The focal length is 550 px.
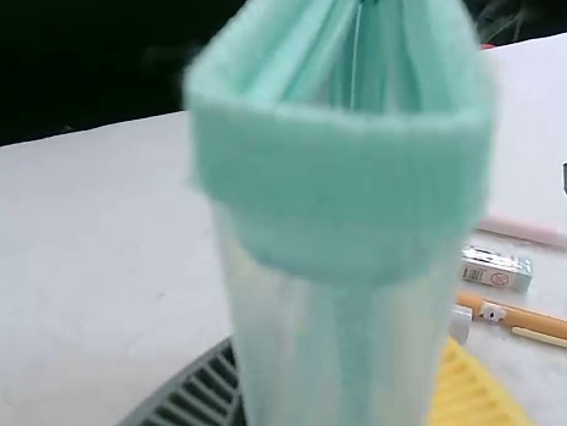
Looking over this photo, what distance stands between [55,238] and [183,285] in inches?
3.76

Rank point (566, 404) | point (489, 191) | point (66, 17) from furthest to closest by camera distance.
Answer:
point (66, 17) > point (489, 191) > point (566, 404)

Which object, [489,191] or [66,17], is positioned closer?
[489,191]

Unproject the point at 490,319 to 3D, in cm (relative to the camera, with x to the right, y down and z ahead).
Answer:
(11.5, 5.9, 30.0)

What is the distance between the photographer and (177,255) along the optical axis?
34.5cm

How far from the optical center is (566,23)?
195.7cm

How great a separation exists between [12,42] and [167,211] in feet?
0.99

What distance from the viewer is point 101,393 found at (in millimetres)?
267

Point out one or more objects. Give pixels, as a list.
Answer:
- pouch (338, 165)

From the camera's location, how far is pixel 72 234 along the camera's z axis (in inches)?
14.21

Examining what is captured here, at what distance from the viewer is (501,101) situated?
510 millimetres

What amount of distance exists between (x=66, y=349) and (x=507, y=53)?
0.53 meters

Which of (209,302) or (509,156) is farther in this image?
(509,156)

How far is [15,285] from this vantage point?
328 millimetres

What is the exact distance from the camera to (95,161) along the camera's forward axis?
1.391 ft

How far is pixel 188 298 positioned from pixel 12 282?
104 mm

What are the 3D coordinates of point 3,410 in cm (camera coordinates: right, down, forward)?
(-13.1, 9.3, 26.3)

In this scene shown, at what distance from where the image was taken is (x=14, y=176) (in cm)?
41.2
